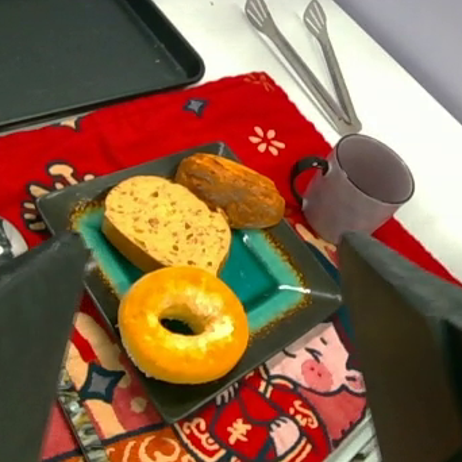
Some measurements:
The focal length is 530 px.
direct distance the plate at [287, 291]–the purple mug at [355, 189]: 11 centimetres
the purple mug at [355, 189] breadth: 12 centimetres
depth to the plate at [287, 291]: 48 centimetres
